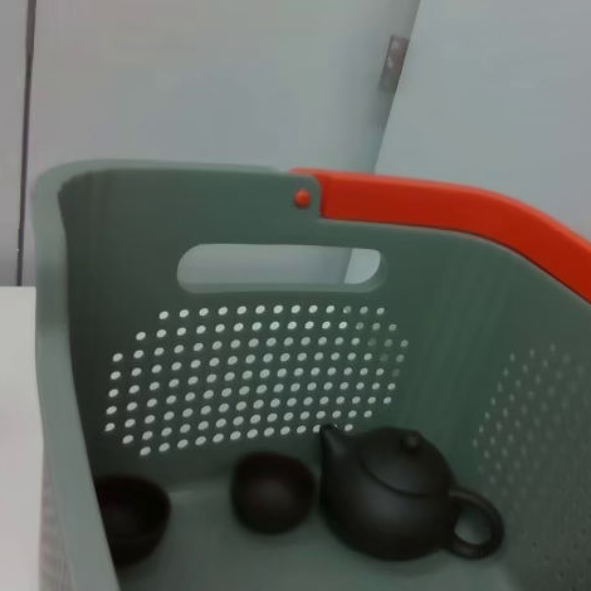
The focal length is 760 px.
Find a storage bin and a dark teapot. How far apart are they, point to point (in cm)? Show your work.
Storage bin: at (580, 399), depth ≈ 37.7 cm
Dark teapot: at (392, 502), depth ≈ 39.7 cm
Difference in the image plane ≈ 10.8 cm
Depth difference = 39.7 − 37.7 = 2.0 cm
Total distance = √(difference in the image plane² + depth difference²) = √(10.8² + 2.0²) = 11.0 cm
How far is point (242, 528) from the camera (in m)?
0.405
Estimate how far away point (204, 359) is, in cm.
38.7
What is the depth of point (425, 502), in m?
0.401
